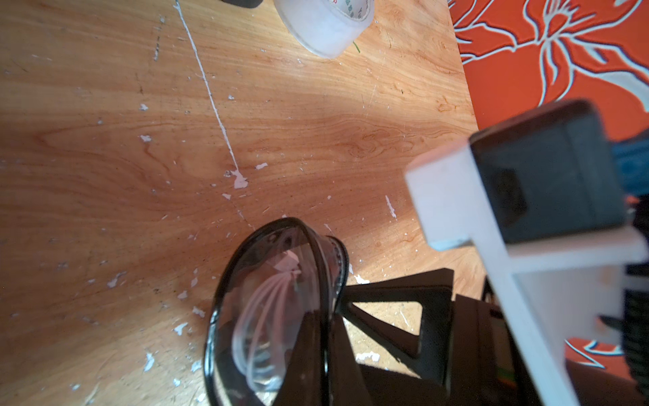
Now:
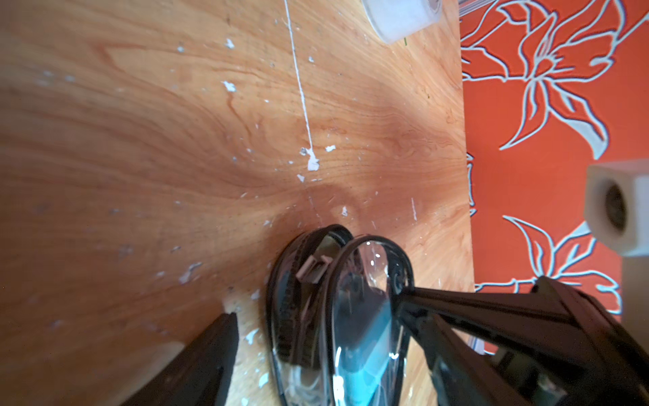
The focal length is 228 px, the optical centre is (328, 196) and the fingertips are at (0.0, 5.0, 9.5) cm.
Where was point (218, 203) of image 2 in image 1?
[140, 225]
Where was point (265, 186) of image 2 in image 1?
[187, 207]
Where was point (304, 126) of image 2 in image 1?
[227, 153]
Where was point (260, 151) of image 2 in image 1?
[179, 181]
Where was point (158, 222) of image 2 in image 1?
[87, 244]
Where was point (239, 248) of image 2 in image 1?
[162, 258]
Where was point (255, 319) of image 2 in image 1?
[183, 315]
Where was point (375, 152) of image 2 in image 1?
[323, 159]
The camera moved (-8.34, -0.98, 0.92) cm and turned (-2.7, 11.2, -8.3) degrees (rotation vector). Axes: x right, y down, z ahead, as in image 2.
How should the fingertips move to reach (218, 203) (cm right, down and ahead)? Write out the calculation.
In image 1: (140, 225)
Lens distortion: small
Without the rotation = (140, 225) rotated by (2.7, -11.2, 8.3) degrees = (48, 182)
Disparity in x = 48 − 218 = -170 px
Pixels from centre = 48 − 328 = -280 px
Depth = (focal length × move right − pixels from centre × move ahead) / disparity = (228 × (-8.34) − (-280) × 0.92) / (-170) = (-1901.52 − (-257.6)) / (-170) = -1643.92 / (-170) = 9.7 cm
Right of the camera = (x − centre x) × depth / focal length = (218 − 328) × 9.7 / 228 = -4.7 cm
Down from the camera = (y − centre y) × depth / focal length = (203 − 196) × 9.7 / 228 = 0.3 cm
Offset = (right, down, depth) − fingertips = (-4.7, 0.3, 9.7) − (0.0, 5.0, 9.5) = (-4.7, -4.7, 0.2) cm
Between the fingers? no
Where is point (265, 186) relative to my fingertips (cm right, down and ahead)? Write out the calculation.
In image 1: (187, 207)
Lens distortion: small
Without the rotation = (187, 207) rotated by (2.7, -11.2, 8.3) degrees = (117, 170)
Disparity in x = 117 − 265 = -148 px
Pixels from centre = 117 − 328 = -211 px
Depth = (focal length × move right − pixels from centre × move ahead) / disparity = (228 × (-8.34) − (-211) × 0.92) / (-148) = (-1901.52 − (-194.12)) / (-148) = -1707.4 / (-148) = 11.5 cm
Right of the camera = (x − centre x) × depth / focal length = (265 − 328) × 11.5 / 228 = -3.2 cm
Down from the camera = (y − centre y) × depth / focal length = (186 − 196) × 11.5 / 228 = -0.5 cm
Offset = (right, down, depth) − fingertips = (-3.2, -0.5, 11.5) − (0.0, 5.0, 9.5) = (-3.2, -5.5, 2.0) cm
Between the fingers? no
